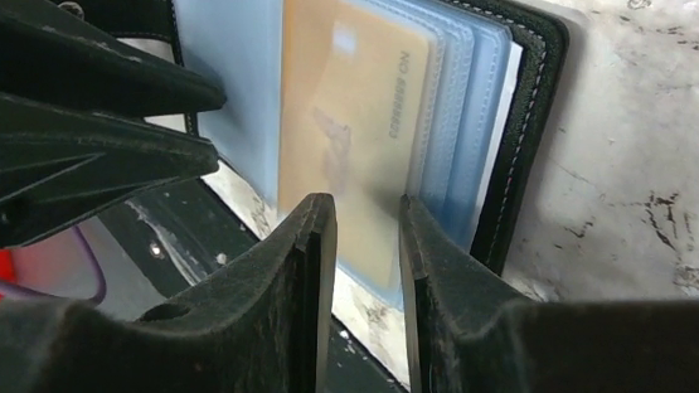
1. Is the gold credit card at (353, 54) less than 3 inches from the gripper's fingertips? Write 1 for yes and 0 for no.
1
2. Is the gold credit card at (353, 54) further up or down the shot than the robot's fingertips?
up
